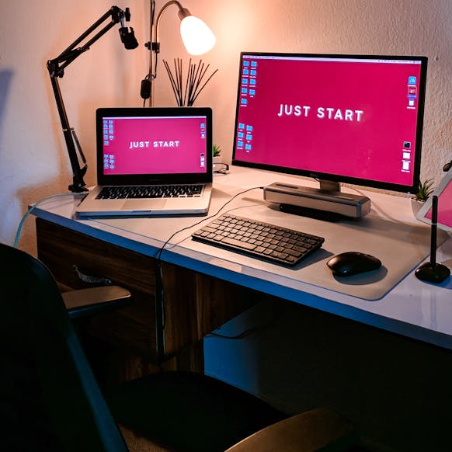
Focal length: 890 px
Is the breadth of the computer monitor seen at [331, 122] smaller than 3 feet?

Yes

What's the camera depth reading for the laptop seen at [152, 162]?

8.6 feet

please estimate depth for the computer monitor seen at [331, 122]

8.0 feet

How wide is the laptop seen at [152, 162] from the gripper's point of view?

1.1 feet

